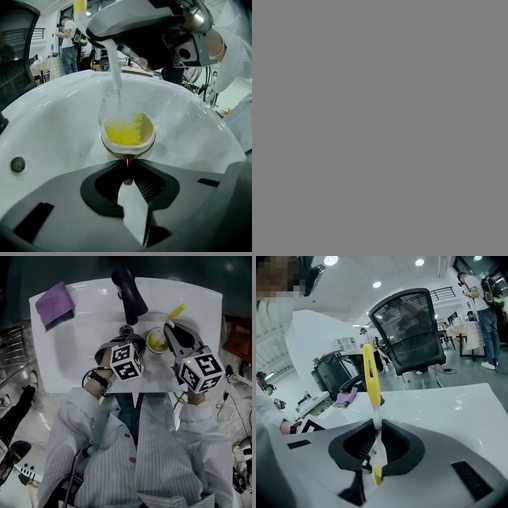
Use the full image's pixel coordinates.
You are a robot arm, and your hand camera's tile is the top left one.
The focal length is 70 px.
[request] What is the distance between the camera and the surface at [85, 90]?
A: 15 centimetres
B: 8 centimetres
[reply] A
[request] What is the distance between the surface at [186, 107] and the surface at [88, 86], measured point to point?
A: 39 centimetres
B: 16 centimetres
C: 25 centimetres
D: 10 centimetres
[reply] C
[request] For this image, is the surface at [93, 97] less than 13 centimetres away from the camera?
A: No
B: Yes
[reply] A
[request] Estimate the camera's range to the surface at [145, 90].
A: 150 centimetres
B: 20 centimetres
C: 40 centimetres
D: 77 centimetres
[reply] B
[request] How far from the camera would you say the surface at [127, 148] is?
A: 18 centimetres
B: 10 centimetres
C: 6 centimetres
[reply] B
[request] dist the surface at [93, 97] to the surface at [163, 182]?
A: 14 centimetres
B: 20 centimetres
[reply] B
